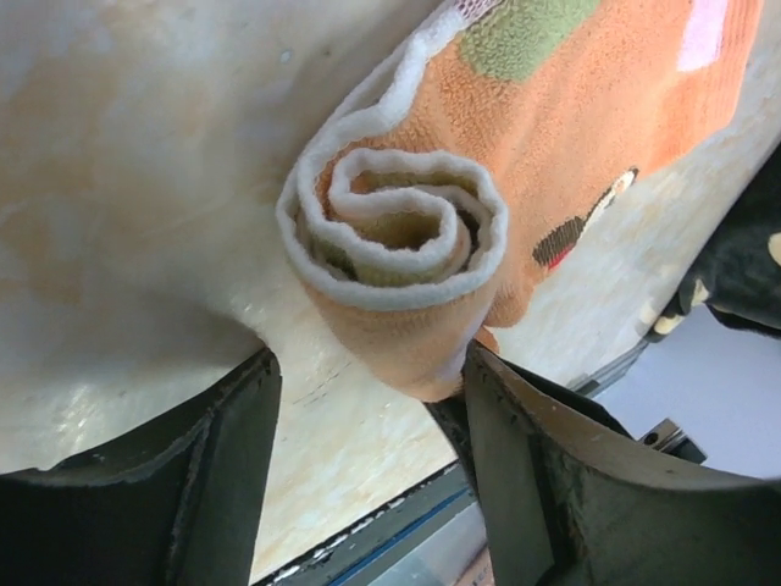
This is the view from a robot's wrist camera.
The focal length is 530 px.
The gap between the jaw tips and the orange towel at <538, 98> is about 0.083 m.
